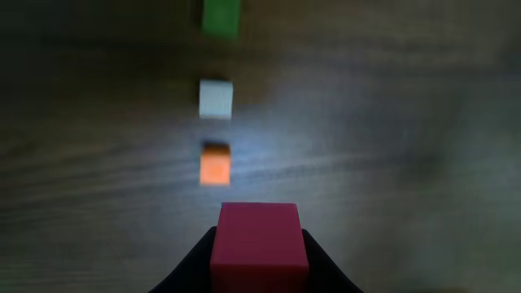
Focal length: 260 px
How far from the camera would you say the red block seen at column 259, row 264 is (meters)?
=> 0.068 meters from the camera.
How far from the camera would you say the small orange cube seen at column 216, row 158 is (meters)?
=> 0.221 meters from the camera.
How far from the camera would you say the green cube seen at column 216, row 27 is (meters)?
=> 0.192 meters from the camera.
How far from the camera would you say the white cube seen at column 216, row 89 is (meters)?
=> 0.216 meters from the camera.
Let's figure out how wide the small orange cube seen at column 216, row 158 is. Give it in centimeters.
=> I'd estimate 2.5 centimeters.
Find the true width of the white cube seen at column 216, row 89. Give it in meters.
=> Something like 0.027 meters.
